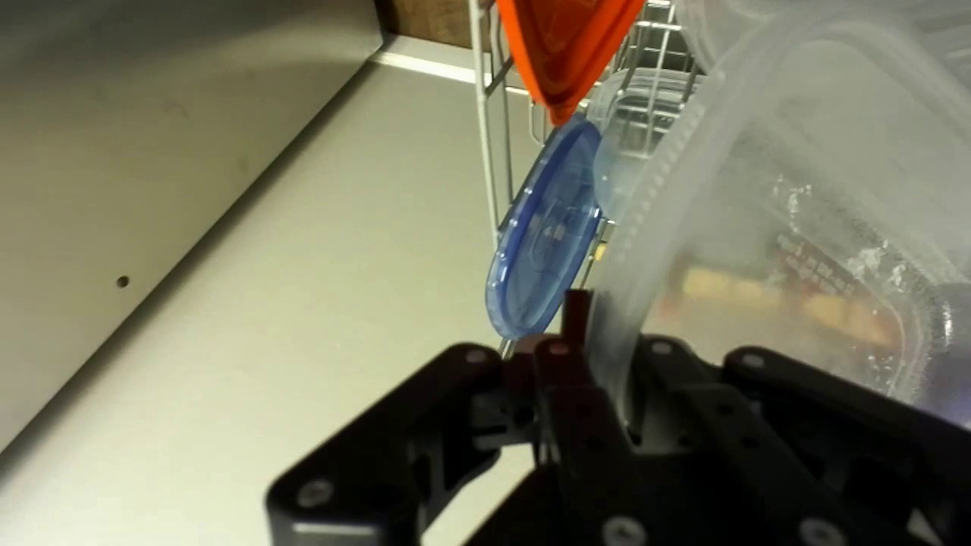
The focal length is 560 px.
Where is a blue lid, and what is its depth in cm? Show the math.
Pixel: (554, 213)
Edge pixels: (502, 334), (595, 127)
Span in the image = sqrt((595 - 502)**2 + (334 - 127)**2) = 227 px
Real span ~ 16.9 cm
Distance from the camera = focal length * real span / span in the image = 560 * 16.9 / 227 = 41.7 cm
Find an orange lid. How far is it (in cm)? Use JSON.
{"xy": [564, 32], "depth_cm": 33.9}
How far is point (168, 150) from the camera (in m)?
0.712
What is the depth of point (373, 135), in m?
0.973
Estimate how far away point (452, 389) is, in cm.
11.1
